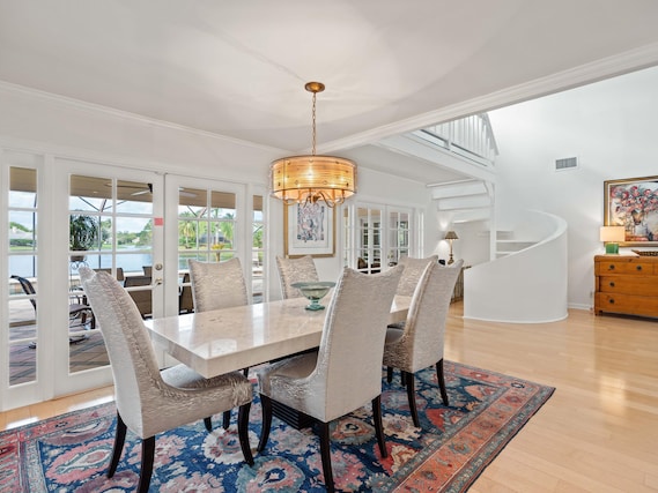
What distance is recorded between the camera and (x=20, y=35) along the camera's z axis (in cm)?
191

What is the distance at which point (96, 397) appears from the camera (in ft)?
9.06

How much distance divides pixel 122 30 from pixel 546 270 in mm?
5271

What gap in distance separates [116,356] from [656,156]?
22.7 feet

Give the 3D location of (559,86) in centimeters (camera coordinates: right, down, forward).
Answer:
(152, -106, 229)

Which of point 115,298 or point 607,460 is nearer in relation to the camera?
point 115,298

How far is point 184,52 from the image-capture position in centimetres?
204

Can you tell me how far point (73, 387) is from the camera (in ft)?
9.35

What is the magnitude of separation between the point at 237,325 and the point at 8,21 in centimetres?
188

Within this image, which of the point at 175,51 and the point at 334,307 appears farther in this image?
the point at 175,51

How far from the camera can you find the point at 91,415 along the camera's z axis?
2.45m

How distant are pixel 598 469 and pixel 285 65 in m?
2.78

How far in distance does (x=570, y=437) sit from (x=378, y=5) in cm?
255

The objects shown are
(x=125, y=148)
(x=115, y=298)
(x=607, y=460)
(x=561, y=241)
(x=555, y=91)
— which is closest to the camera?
(x=115, y=298)

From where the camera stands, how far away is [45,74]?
7.71 ft

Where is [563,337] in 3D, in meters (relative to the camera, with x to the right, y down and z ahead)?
(2.77, 1.08, 4.08)

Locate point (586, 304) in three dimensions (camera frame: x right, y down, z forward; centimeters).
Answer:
(421, 94, 564)

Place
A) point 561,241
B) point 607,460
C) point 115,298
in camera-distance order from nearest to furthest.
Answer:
point 115,298 → point 607,460 → point 561,241

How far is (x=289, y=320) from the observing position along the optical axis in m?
2.18

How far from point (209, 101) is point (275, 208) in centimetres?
156

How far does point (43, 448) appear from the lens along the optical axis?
2.07m

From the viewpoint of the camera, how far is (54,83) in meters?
2.48

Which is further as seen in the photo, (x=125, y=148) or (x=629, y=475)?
(x=125, y=148)
